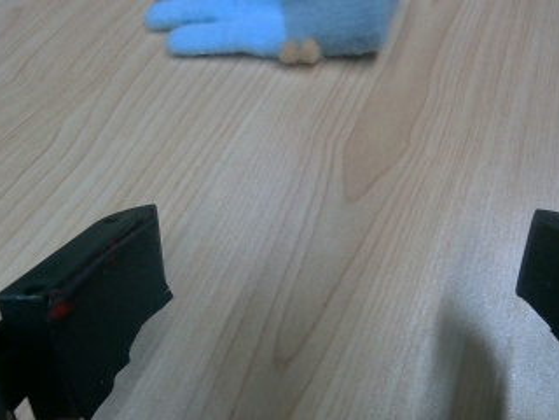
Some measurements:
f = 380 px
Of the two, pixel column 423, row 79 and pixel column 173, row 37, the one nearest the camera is pixel column 423, row 79.
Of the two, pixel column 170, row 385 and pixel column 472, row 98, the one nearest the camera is pixel column 170, row 385.
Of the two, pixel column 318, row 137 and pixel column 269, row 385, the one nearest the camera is pixel column 269, row 385.
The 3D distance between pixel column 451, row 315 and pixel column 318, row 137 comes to 8.0 centimeters.
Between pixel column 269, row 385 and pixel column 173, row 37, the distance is 16.0 centimeters.
